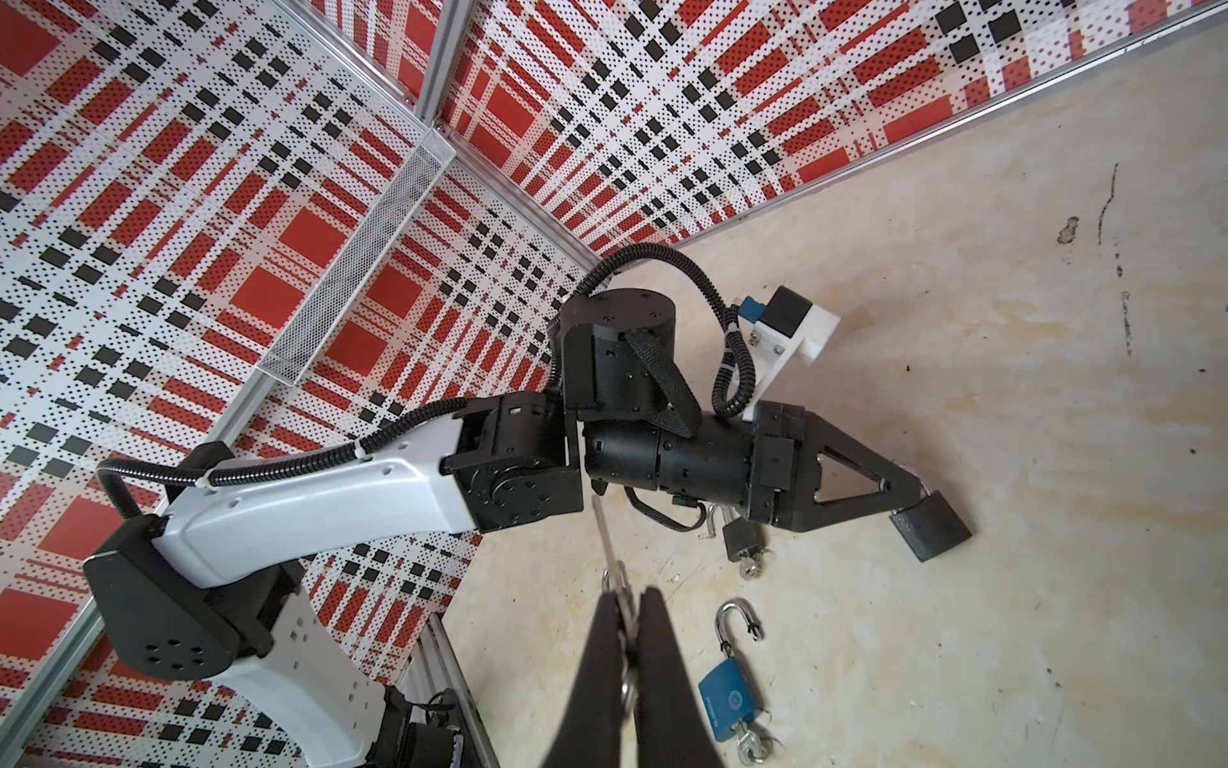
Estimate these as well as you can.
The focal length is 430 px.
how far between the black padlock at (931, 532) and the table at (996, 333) 14.2 centimetres
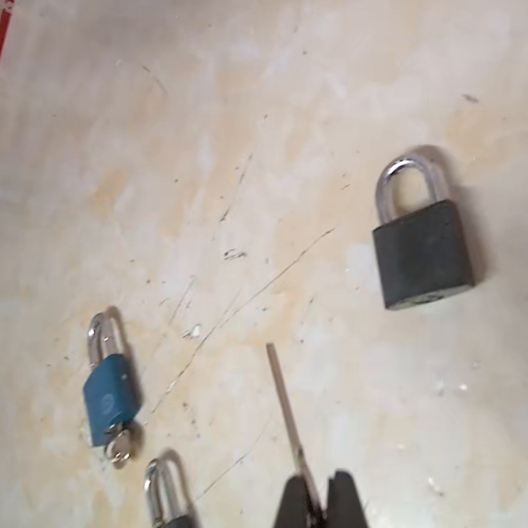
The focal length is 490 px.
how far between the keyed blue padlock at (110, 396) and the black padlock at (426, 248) 20.4 centimetres
